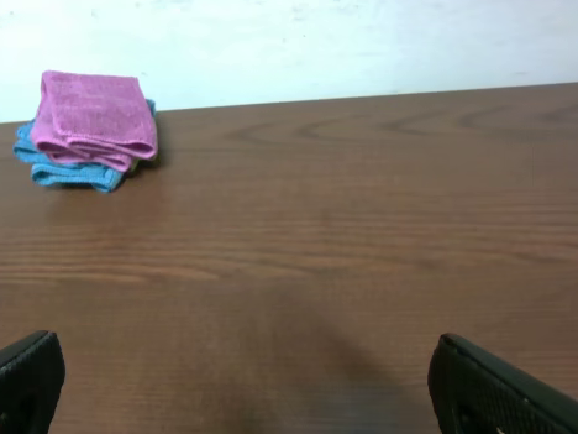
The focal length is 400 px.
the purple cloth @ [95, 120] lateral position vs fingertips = 15 centimeters left
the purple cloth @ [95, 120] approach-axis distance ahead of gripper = 35 centimeters
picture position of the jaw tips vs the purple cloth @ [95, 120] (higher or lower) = lower
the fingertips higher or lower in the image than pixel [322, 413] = higher
